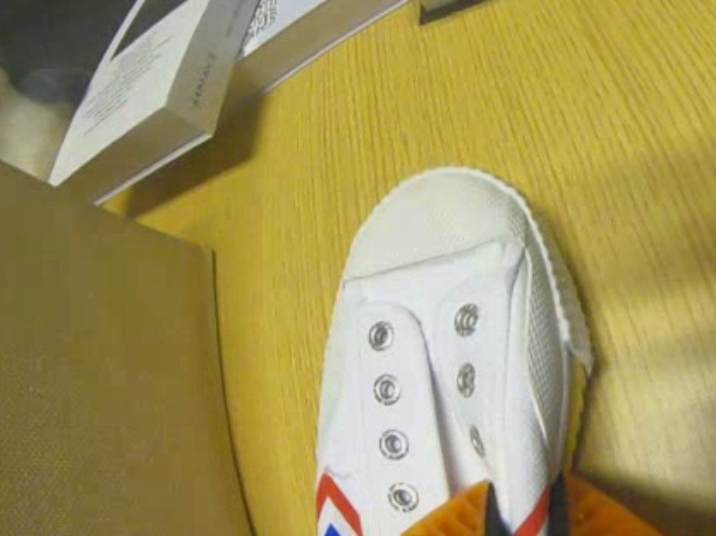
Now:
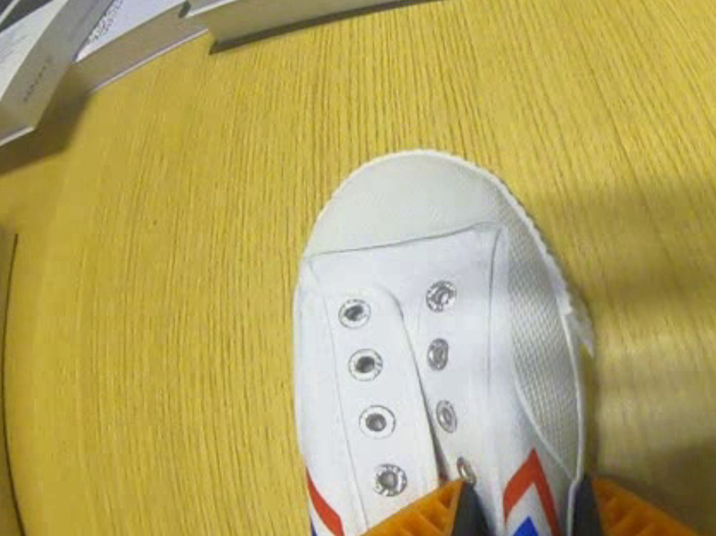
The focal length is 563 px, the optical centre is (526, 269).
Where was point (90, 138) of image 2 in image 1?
[282, 138]
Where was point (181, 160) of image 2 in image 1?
[434, 136]
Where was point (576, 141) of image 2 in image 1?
out of view
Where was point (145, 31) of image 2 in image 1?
[320, 15]
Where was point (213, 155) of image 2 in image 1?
[482, 123]
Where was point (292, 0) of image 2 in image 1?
out of view
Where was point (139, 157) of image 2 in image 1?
[368, 141]
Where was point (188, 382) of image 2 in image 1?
hidden
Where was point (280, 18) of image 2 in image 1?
out of view
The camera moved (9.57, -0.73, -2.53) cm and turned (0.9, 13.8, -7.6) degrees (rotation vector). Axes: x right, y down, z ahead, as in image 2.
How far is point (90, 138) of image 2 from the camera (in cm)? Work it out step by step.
Same point in image 1: (282, 138)
Lens distortion: too large to triangulate
Estimated depth ≈ 28.8 cm
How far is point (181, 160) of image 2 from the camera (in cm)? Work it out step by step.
Same point in image 1: (434, 136)
Lens distortion: too large to triangulate
Estimated depth ≈ 26.0 cm
